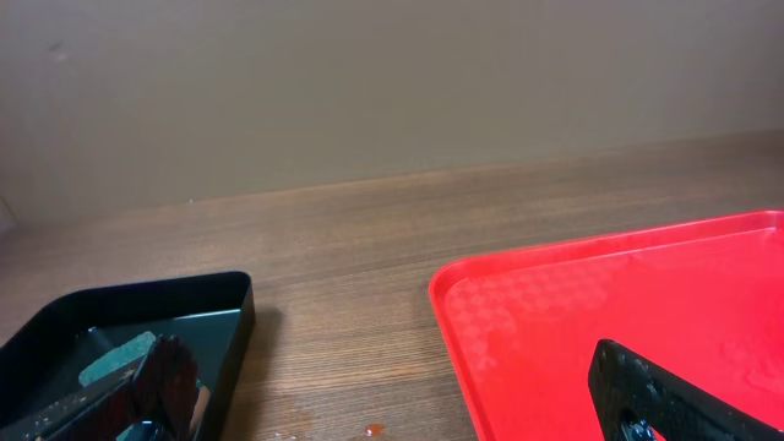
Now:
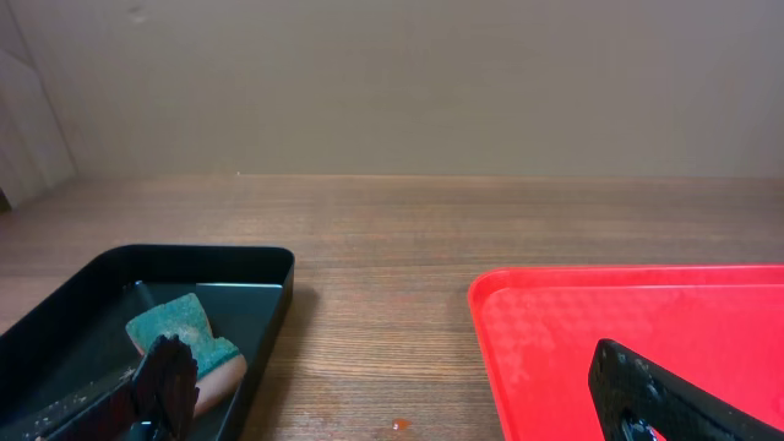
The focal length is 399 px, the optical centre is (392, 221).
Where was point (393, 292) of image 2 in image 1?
[357, 298]
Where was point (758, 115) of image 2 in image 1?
[682, 81]
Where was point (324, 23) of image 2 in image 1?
[255, 40]
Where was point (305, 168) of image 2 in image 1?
[259, 187]
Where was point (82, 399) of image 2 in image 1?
on the gripper
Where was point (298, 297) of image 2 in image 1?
[261, 318]
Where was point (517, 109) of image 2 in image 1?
[459, 102]
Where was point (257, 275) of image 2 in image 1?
[217, 302]
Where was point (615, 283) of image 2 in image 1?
[569, 258]
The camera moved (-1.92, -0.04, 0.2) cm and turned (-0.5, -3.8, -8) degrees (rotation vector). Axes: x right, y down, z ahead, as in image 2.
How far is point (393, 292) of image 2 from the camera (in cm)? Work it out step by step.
Match in image 1: (357, 298)
Lens distortion: small
With the camera's turn undone = (357, 298) rotated by (0.5, 3.8, 8) degrees = (373, 290)
Shift in x = 373 − 393 = -20 px
Pixels from centre = 373 − 392 = -19 px
Depth = (focal length × move right − pixels from centre × move ahead) ÷ shift = (399 × (-1.92) − (-19) × 0.2) ÷ (-20) = (-766.08 − (-3.8)) ÷ (-20) = -762.28 ÷ (-20) = 38.1 cm
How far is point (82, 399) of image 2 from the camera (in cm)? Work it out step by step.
Match in image 1: it moves with the camera, so can't triangulate
Depth by eye ≈ 6.6 cm
